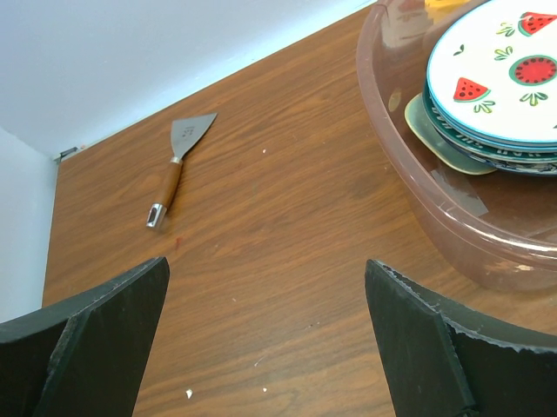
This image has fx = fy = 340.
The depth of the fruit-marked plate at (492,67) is 35.1cm.
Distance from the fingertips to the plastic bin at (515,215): 30.8cm.
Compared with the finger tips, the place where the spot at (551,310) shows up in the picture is lower.
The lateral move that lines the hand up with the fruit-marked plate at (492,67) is 22.8cm to the right.
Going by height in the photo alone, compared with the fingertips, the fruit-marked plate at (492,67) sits higher.
